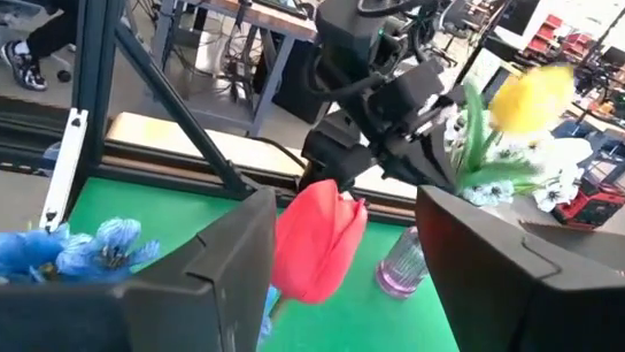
In gripper coordinates, the offset from the fingertips to the red tulip @ (318, 243) is 0.5 centimetres to the left, 3.3 centimetres down and 2.7 centimetres forward.
